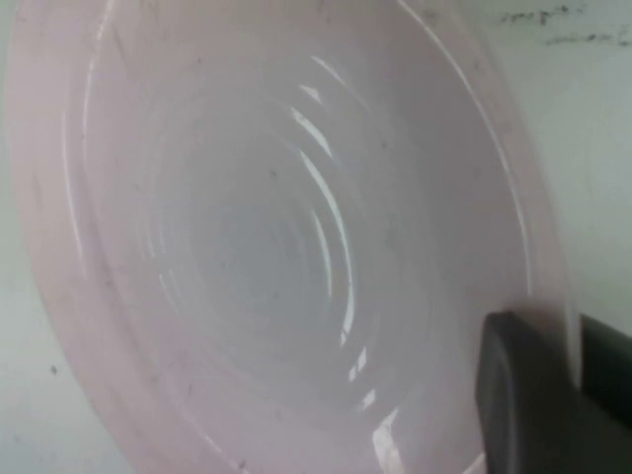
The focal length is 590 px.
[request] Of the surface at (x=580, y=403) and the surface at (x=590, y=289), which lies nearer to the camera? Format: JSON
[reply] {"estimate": "surface at (x=580, y=403)"}
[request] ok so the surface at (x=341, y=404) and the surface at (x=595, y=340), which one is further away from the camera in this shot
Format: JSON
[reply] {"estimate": "surface at (x=341, y=404)"}
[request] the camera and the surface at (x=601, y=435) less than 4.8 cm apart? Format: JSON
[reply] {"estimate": false}
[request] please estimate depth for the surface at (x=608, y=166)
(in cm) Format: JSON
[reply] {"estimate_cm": 14.4}
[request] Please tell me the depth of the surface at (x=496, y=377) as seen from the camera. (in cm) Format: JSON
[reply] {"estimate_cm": 11.2}
